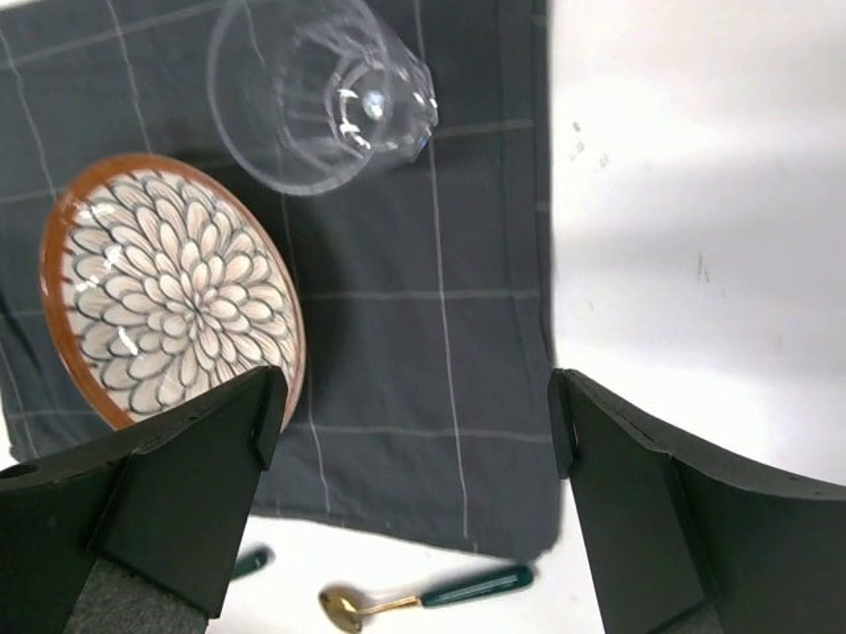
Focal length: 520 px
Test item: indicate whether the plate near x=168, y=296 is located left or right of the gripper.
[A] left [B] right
A

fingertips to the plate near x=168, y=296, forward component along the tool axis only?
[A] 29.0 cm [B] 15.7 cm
B

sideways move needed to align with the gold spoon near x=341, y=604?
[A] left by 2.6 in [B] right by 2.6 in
A

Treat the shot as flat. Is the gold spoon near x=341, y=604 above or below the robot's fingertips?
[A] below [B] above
A

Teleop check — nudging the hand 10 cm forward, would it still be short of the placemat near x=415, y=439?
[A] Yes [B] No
B

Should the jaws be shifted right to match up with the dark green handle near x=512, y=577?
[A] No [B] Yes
B

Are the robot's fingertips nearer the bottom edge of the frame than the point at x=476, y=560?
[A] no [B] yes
A

